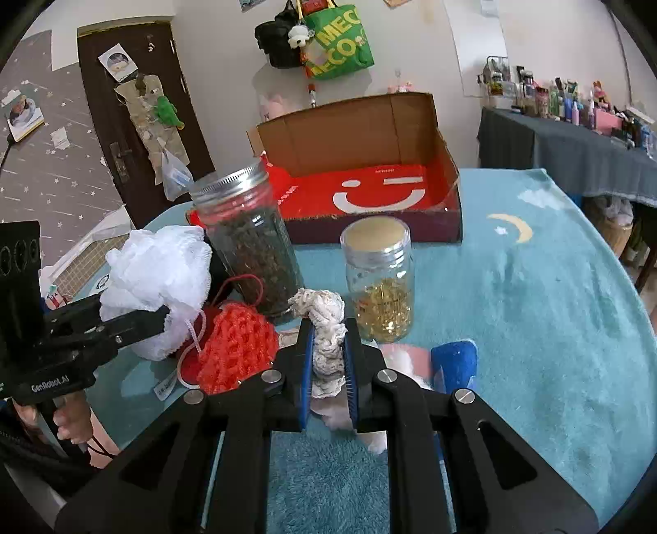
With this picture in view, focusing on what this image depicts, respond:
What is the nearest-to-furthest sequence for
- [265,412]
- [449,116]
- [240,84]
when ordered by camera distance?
[265,412]
[449,116]
[240,84]

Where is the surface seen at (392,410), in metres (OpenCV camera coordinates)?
(0.020, 0.044, 0.064)

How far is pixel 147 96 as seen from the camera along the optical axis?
3.389 feet

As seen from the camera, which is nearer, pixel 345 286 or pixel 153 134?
pixel 345 286

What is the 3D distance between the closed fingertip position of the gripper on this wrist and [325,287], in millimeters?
103

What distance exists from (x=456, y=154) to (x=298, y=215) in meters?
1.239

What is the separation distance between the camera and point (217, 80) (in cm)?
126.6

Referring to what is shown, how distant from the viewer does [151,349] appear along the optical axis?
0.124m

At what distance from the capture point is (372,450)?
10.4 cm

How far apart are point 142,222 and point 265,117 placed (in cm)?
95.8

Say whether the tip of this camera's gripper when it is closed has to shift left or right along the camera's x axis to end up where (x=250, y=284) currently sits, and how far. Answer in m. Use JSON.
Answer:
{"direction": "left", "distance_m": 0.057}

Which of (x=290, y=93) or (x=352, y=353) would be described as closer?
(x=352, y=353)

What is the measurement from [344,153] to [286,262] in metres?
0.347

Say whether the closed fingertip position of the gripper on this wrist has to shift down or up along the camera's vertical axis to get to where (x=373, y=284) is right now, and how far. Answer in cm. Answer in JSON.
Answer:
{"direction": "up", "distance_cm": 2.4}

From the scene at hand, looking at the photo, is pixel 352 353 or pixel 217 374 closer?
pixel 352 353

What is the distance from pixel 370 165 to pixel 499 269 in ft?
1.107

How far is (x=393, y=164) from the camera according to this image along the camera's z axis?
44.2 cm

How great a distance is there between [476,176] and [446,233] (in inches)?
8.58

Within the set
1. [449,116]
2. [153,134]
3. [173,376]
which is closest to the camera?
[173,376]

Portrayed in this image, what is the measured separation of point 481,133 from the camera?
3.388 ft

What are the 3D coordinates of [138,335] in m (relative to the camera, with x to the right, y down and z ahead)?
(-0.108, 0.042, 0.111)

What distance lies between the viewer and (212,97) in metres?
1.359

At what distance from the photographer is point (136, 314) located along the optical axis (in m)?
0.114

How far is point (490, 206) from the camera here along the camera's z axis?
274 millimetres

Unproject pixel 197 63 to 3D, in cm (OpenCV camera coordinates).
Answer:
(-90.4, -139.7, 119.1)

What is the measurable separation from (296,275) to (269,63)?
154.0 centimetres

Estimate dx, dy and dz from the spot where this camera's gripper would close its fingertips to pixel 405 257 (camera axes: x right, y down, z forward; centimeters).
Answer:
(4.4, -3.9, 0.9)
